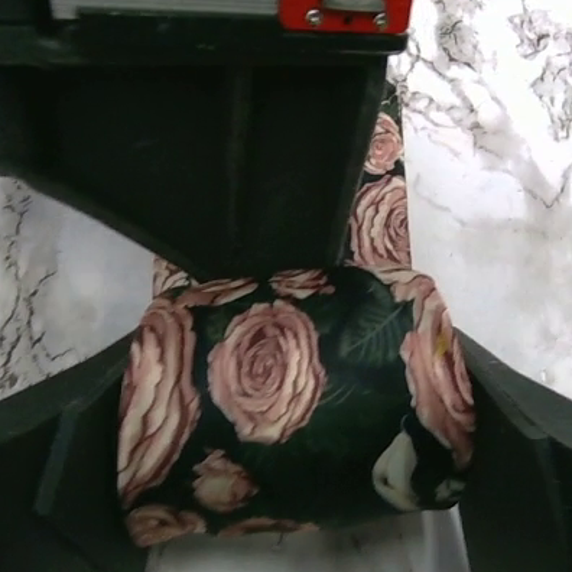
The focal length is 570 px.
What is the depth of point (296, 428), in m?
0.10
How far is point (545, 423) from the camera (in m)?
0.08
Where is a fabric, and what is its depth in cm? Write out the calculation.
Location: (298, 400)
Opposite edges: (130, 360), (444, 305)
Apparent span = sqrt((444 - 130)^2 + (360 - 305)^2) = 319 px
Physical span ≈ 5.9 cm
Depth = focal length * physical span / apparent span = 570 * 5.9 / 319 = 10.5 cm
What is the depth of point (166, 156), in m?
0.10
